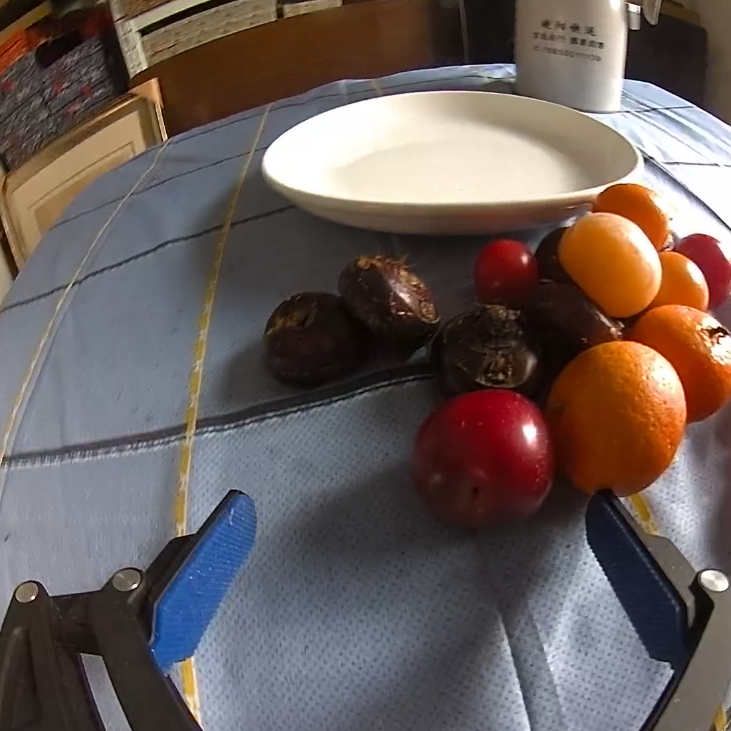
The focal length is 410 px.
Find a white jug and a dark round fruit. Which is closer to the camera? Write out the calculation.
White jug: at (582, 56), depth ≈ 32.6 cm
Dark round fruit: at (482, 347), depth ≈ 13.4 cm
Depths: 13.4 < 32.6
Closer to the camera: dark round fruit
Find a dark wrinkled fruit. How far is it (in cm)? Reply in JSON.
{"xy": [312, 338], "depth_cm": 15.1}
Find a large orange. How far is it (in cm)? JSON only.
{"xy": [615, 404], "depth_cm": 9.9}
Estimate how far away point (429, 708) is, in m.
0.09
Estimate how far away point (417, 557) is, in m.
0.12
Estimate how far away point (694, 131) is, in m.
0.35
